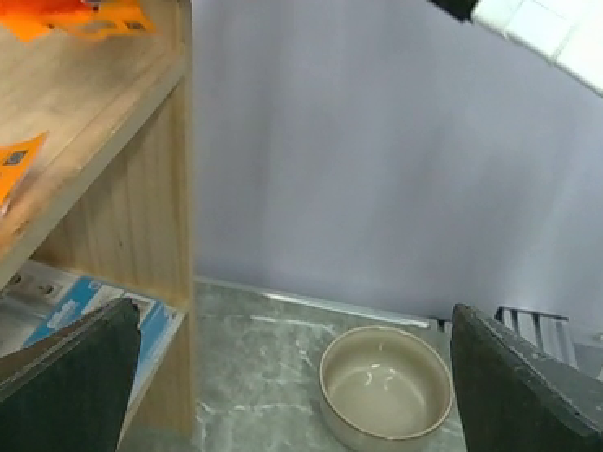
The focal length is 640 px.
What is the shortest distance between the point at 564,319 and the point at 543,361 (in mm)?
806

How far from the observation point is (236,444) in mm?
658

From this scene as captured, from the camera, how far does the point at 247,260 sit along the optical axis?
2.805 feet

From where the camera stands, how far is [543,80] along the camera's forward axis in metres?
0.64

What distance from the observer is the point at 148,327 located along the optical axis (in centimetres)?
47.1

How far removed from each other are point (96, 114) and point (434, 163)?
473mm

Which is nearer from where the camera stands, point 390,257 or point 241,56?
point 241,56

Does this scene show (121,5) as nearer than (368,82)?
Yes

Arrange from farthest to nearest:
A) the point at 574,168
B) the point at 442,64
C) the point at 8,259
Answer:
1. the point at 574,168
2. the point at 442,64
3. the point at 8,259

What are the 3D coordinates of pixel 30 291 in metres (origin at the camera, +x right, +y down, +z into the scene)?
(-0.206, 0.050, 0.486)

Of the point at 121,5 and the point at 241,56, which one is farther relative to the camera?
the point at 241,56

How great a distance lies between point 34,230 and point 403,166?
20.61 inches

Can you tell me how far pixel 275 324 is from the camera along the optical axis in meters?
0.79

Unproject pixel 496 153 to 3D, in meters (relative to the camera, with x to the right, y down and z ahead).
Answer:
(0.217, -0.080, 0.702)

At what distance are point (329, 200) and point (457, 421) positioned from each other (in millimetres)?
296

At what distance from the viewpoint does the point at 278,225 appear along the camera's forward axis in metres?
0.81

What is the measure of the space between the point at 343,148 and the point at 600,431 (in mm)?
661

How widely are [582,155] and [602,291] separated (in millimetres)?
213

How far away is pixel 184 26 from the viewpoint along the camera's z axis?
0.37 metres

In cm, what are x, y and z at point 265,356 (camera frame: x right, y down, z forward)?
(-4.2, 15.4, 74.6)

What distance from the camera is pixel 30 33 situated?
0.28m

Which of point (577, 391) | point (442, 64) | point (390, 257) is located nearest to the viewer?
point (577, 391)

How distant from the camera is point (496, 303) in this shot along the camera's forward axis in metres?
0.84
